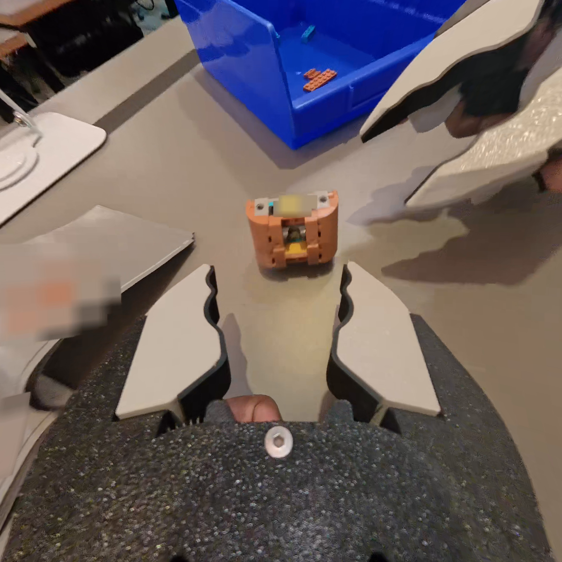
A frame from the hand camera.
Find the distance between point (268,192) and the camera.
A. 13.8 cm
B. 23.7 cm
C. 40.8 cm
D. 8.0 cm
B.
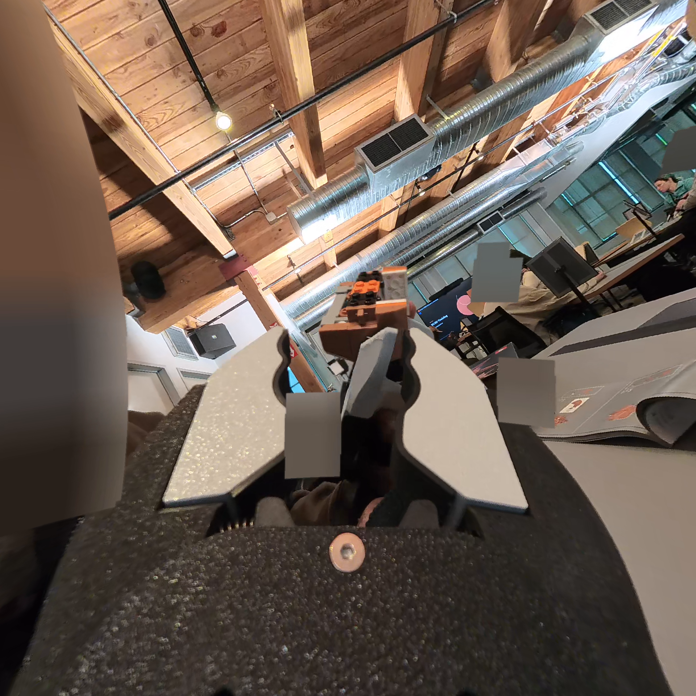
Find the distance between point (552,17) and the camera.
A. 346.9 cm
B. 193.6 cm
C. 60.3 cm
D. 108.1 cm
A.
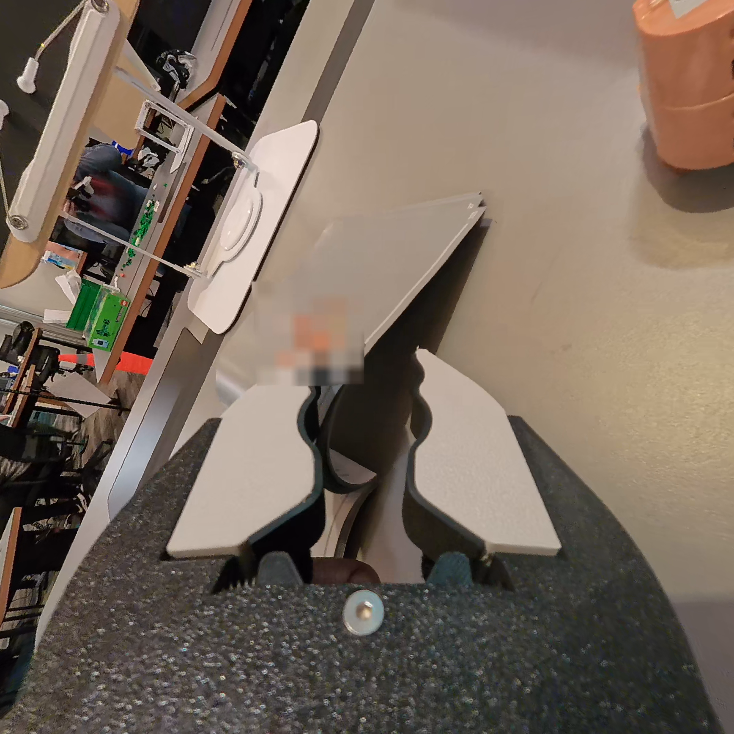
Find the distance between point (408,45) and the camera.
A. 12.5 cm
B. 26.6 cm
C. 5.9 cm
B.
